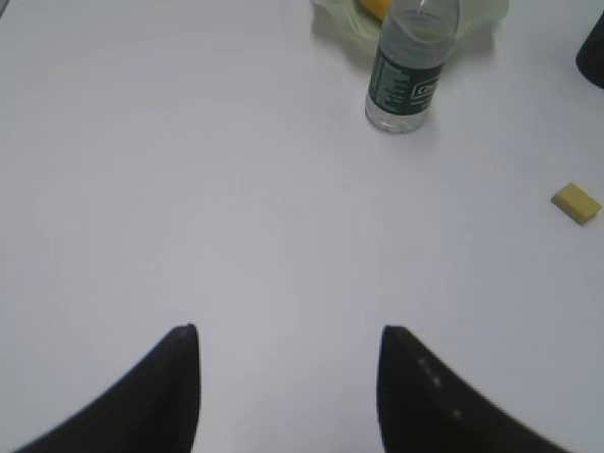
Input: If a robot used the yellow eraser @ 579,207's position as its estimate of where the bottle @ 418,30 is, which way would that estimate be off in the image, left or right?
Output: right
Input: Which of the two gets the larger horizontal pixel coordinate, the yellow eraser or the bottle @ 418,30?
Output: the yellow eraser
